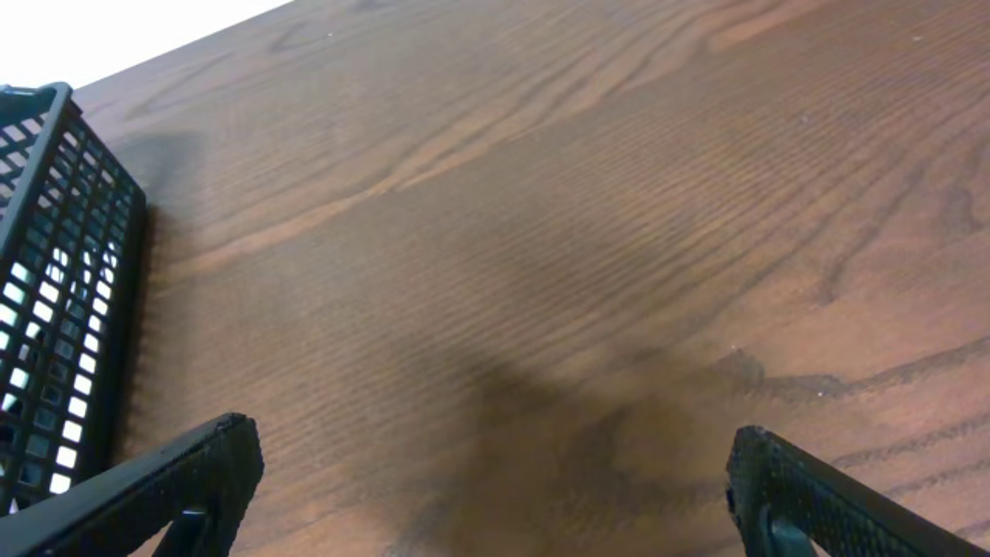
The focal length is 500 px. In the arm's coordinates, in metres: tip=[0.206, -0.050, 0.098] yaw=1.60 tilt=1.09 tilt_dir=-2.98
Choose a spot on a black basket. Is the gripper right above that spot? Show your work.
Black basket: pixel (70, 194)
Spot straight below the gripper: (563, 551)
Gap right in the picture ≈ -0.249 m
Gap up in the picture ≈ 0.170 m
Picture right, in the arm's axes = (cos(yaw), sin(yaw)) = (cos(1.60), sin(1.60)) = (-0.029, 1.000)
Picture up, in the arm's axes = (-sin(yaw), cos(yaw)) = (-1.000, -0.029)
Move = gap right × picture right + gap up × picture up = -0.249 × (-0.029, 1.000) + 0.170 × (-1.000, -0.029) = (-0.163, -0.254) m
New position = tip + move = (0.206, -0.050) + (-0.163, -0.254) = (0.043, -0.304) m
Distance to move = √((-0.163)² + (-0.254)²) = 0.302 m
Lined up (within 0.02 m)? 0.302 ≥ 0.02, so no
